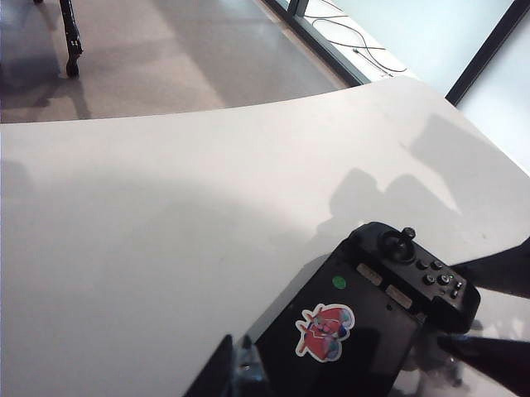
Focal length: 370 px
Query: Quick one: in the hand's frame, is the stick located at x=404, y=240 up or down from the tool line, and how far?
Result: down: 3.9 inches
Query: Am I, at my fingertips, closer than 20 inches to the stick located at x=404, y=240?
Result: yes
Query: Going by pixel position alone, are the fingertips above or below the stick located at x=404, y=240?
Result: below
